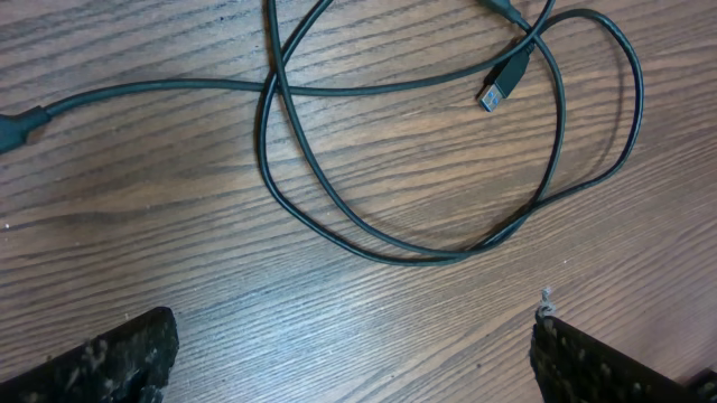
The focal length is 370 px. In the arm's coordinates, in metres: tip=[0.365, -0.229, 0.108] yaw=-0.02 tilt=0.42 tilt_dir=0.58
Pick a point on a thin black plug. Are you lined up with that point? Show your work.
Thin black plug: pixel (20, 123)
Spot straight below the gripper: (285, 219)
Error right in the image ≈ -0.109 m
Error up in the image ≈ 0.051 m
Image right, in the arm's axes = (cos(yaw), sin(yaw)) = (cos(-0.02), sin(-0.02)) = (1.000, -0.020)
Image up, in the arm's axes = (-sin(yaw), cos(yaw)) = (0.020, 1.000)
Move = error right × image right + error up × image up = -0.109 × (1.000, -0.020) + 0.051 × (0.020, 1.000) = (-0.108, 0.053) m
New position = tip + move = (0.365, -0.229) + (-0.108, 0.053) = (0.257, -0.176) m
Distance to move = √((-0.108)² + 0.053²) = 0.120 m
Lined up (within 0.02 m)? 0.120 ≥ 0.02, so no
